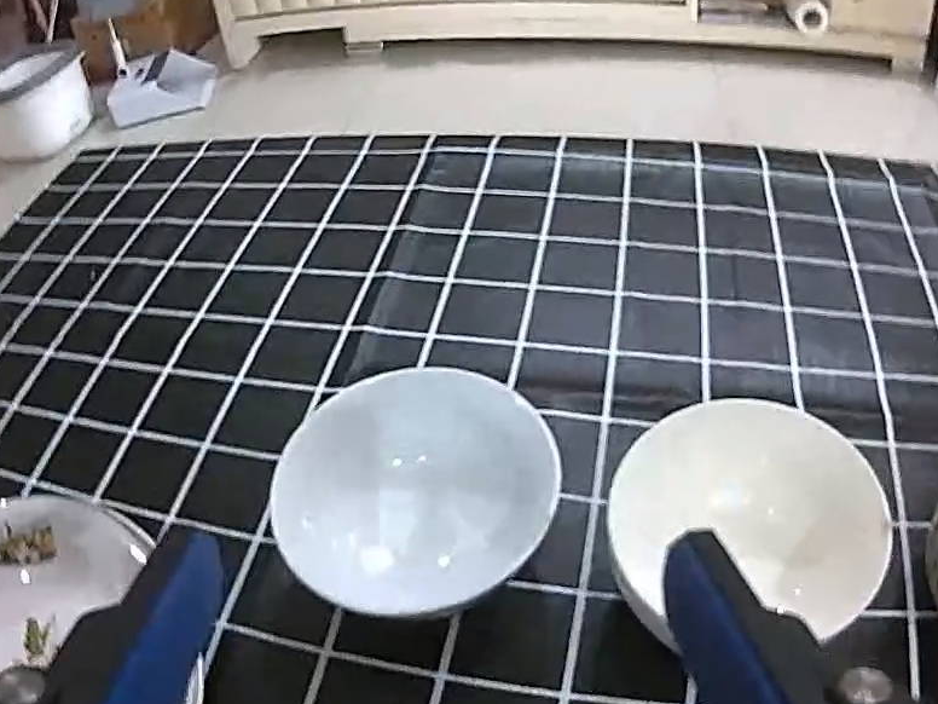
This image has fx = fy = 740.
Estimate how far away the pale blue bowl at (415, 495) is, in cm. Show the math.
Physical size ≈ 11.3 cm
Edges: (270, 492), (560, 492)
Size in pixels = 560 - 270 = 290 px
Distance = focal length · physical size / size in pixels = 740 · 11.3 / 290 = 28.8 cm
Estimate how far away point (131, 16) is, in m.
1.618
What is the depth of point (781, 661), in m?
0.077
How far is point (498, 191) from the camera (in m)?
0.493
